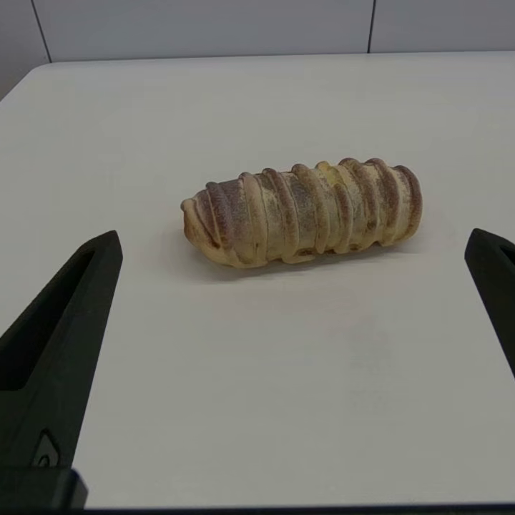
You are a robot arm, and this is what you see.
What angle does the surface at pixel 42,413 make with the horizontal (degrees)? 89
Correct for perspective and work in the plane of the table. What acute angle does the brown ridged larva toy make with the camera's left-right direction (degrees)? 13
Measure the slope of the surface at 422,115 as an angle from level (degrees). 0
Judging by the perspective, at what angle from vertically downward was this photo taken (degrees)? 49
